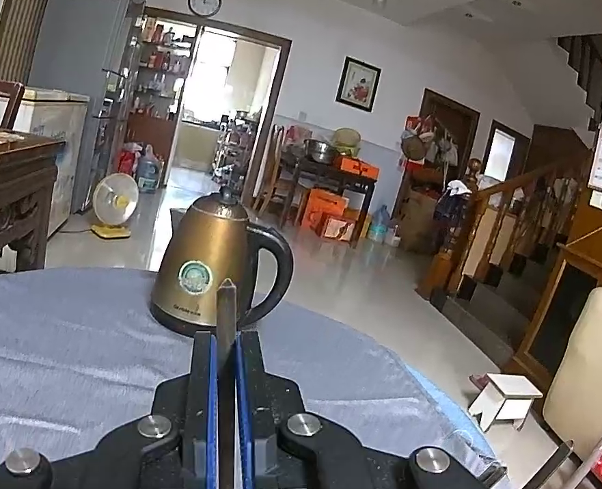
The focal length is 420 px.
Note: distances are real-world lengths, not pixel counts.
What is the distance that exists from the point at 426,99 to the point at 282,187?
220.5 centimetres

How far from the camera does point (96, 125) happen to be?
2.558 meters

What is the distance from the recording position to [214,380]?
9.6 cm

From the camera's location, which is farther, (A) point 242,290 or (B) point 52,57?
(B) point 52,57

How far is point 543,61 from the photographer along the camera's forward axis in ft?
14.229

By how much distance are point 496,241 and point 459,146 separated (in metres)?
2.379

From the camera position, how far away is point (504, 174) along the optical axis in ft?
18.211

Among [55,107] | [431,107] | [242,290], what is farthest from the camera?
[431,107]

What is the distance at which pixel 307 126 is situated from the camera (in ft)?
15.297

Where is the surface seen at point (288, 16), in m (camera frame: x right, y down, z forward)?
(-0.050, -2.547, 4.224)

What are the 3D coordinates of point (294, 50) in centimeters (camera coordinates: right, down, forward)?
(-0.1, -216.1, 437.6)

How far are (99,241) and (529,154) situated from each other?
227.12 inches

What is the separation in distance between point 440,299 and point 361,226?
1473 millimetres

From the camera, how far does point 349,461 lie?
72 mm

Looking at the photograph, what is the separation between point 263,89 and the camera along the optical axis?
4.633m

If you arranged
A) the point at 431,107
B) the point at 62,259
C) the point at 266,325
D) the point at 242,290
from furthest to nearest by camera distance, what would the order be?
the point at 431,107, the point at 62,259, the point at 266,325, the point at 242,290

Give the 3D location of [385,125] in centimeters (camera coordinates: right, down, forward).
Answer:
(106.1, -141.2, 488.1)

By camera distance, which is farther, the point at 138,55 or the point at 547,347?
the point at 138,55

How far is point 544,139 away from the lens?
5215mm

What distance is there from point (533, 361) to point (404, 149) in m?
3.434

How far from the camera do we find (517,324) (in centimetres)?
256.7

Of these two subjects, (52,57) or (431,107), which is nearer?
(52,57)

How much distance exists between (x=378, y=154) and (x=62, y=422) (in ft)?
16.072
